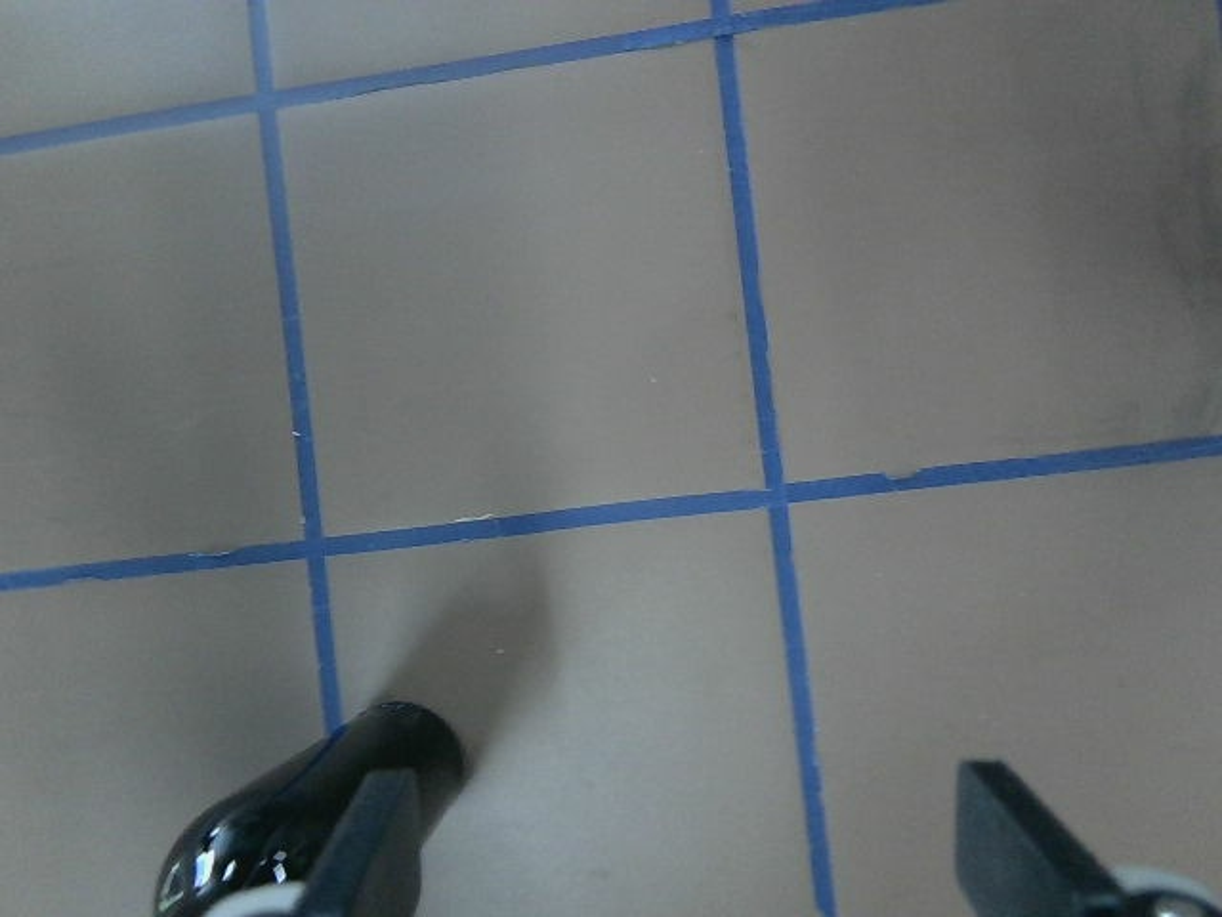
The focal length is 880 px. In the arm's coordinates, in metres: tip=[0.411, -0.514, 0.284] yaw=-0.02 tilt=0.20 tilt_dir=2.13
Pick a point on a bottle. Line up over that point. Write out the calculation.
Bottle: pixel (260, 835)
Where the gripper would land: (705, 614)
Error right in the image: about -0.153 m
Error up in the image: about -0.059 m
Image right, in the arm's axes = (cos(yaw), sin(yaw)) = (cos(-0.02), sin(-0.02)) = (1.000, -0.020)
Image up, in the arm's axes = (-sin(yaw), cos(yaw)) = (0.020, 1.000)
Move = error right * image right + error up * image up = -0.153 * (1.000, -0.020) + (-0.059) * (0.020, 1.000) = (-0.154, -0.056) m
New position = tip + move = (0.411, -0.514) + (-0.154, -0.056) = (0.257, -0.570) m
Distance to move = sqrt((-0.154)^2 + (-0.056)^2) = 0.164 m
Lined up before the move (within 0.02 m)? 0.164 >= 0.02, so no
